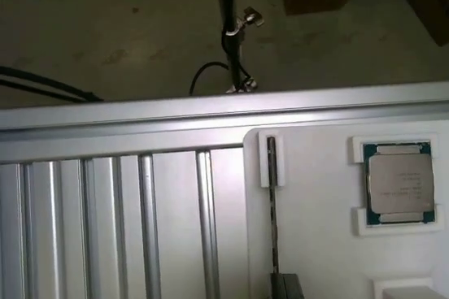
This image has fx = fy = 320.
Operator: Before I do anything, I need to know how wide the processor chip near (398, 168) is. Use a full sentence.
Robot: The real-world width of the processor chip near (398, 168) is close to 4.3 centimetres.
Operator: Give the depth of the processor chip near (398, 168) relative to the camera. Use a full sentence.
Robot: The processor chip near (398, 168) appears at a camera distance of 20.3 centimetres.
